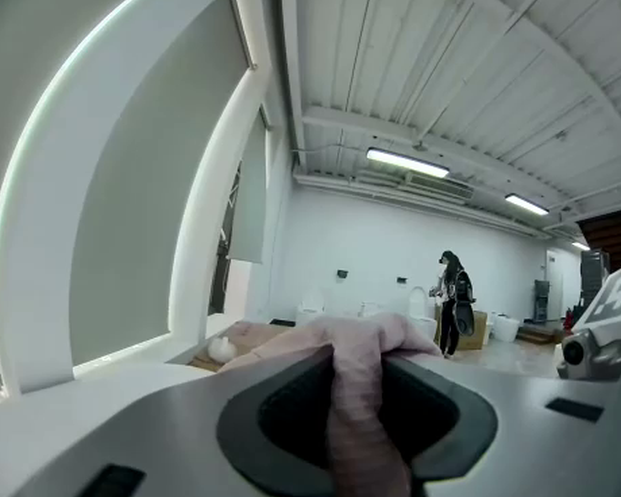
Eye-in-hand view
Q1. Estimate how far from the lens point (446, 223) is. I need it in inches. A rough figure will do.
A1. Approximately 139 in.

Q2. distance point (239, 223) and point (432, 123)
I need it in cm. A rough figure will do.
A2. Approximately 227 cm.

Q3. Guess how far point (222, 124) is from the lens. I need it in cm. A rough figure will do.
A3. Approximately 135 cm.

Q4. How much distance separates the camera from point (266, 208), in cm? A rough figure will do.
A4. Approximately 233 cm.

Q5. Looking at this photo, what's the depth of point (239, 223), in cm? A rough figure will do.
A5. Approximately 212 cm.

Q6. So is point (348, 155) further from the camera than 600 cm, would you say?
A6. No.

